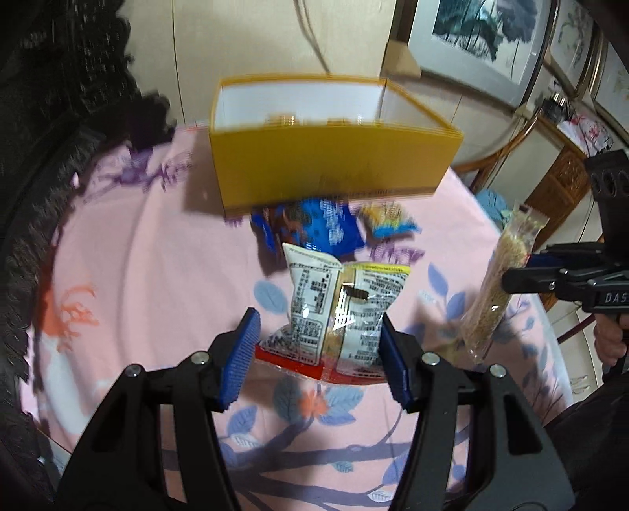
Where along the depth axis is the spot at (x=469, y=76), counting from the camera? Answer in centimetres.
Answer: 45.9 centimetres.
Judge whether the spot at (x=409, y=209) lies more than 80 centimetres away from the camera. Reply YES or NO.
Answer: NO.
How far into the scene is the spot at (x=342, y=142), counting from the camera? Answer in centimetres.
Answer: 23.8 centimetres.
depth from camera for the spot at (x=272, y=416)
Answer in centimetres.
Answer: 16.5 centimetres.
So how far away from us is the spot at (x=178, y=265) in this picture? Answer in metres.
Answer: 0.239 metres.
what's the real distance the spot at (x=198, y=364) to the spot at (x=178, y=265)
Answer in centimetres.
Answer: 20.5 centimetres.
